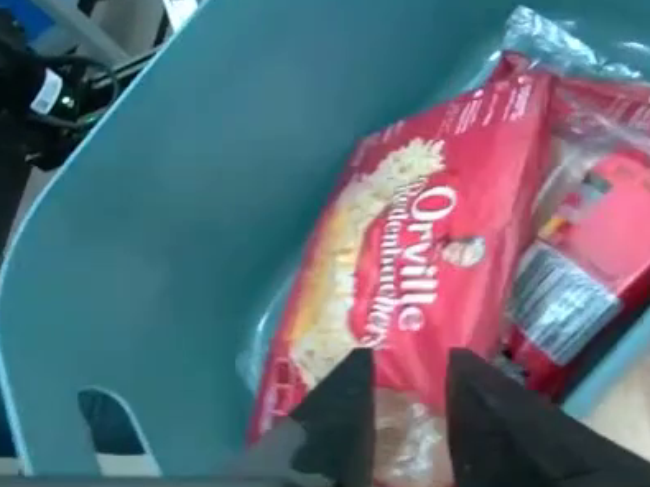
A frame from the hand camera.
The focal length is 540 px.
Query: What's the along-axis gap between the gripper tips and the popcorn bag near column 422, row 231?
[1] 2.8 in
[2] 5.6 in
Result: [1] 2.8 in
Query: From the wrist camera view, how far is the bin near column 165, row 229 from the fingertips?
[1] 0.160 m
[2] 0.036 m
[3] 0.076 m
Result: [1] 0.160 m
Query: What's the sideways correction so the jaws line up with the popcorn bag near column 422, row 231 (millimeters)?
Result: 10 mm right
